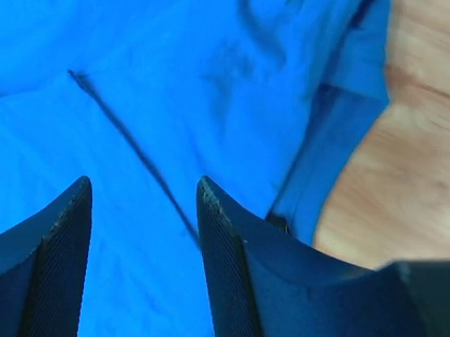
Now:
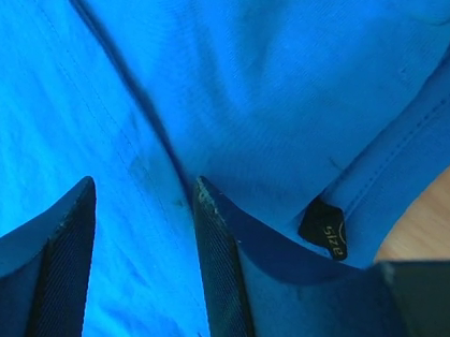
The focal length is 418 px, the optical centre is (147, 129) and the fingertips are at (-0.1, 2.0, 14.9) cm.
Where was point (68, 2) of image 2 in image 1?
[100, 108]
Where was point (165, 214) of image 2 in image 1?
[172, 242]
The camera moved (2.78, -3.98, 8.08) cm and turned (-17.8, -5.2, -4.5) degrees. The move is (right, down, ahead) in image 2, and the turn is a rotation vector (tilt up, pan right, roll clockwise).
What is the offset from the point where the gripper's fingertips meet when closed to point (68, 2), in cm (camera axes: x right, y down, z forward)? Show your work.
Match in image 1: (100, 108)
Lens distortion: small
Corrected for the turn = (100, 108) rotated by (17.8, 5.2, 4.5) degrees = (144, -31)
Shift in x = 144 - 68 = 76 px
Pixels from centre = 144 - 147 = -3 px
Depth = (focal length * move right - pixels from centre * move ahead) / shift = (418 * 2.78 - (-3) * 8.08) / 76 = (1162.04 - (-24.24)) / 76 = 1186.28 / 76 = 15.6 cm
Right of the camera = (x - centre x) * depth / focal length = (68 - 147) * 15.6 / 418 = -2.9 cm
Down from the camera = (y - centre y) * depth / focal length = (2 - 129) * 15.6 / 418 = -4.7 cm
Offset = (right, down, depth) - fingertips = (-2.9, -4.7, 15.6) - (-0.1, 2.0, 14.9) = (-2.8, -6.7, 0.7) cm
Between the fingers? no
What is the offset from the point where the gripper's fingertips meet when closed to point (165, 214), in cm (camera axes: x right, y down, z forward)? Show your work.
Match in image 1: (172, 242)
Lens distortion: small
Corrected for the turn = (172, 242) rotated by (17.8, 5.2, 4.5) degrees = (205, 113)
Shift in y = 113 - 214 = -101 px
Pixels from centre = 113 - 129 = -16 px
Depth = (focal length * move down - pixels from centre * move ahead) / shift = (418 * (-3.98) - (-16) * 8.08) / (-101) = (-1663.64 - (-129.28)) / (-101) = -1534.36 / (-101) = 15.2 cm
Right of the camera = (x - centre x) * depth / focal length = (165 - 147) * 15.2 / 418 = 0.7 cm
Down from the camera = (y - centre y) * depth / focal length = (214 - 129) * 15.2 / 418 = 3.1 cm
Offset = (right, down, depth) - fingertips = (0.7, 3.1, 15.2) - (-0.1, 2.0, 14.9) = (0.8, 1.1, 0.3) cm
Between the fingers? yes
